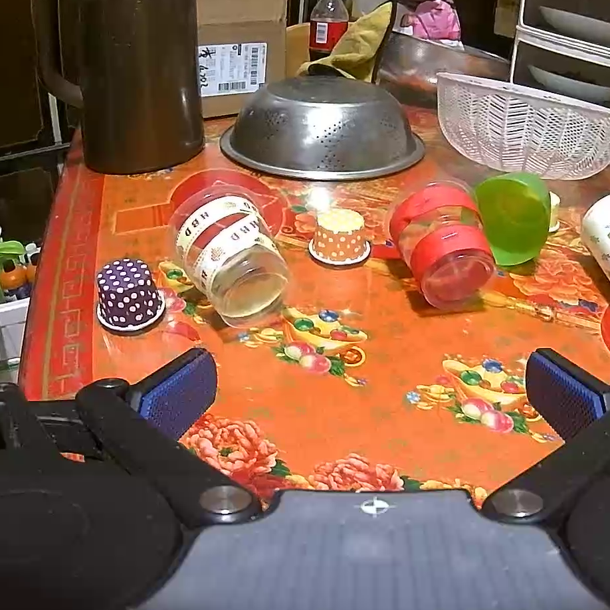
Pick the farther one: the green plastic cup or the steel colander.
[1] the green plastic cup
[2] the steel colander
2
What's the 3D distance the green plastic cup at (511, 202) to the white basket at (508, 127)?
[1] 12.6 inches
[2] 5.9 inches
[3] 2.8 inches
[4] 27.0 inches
2
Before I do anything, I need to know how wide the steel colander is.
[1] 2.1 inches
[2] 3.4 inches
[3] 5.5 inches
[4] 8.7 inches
4
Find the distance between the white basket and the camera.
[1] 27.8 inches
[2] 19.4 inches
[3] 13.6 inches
2
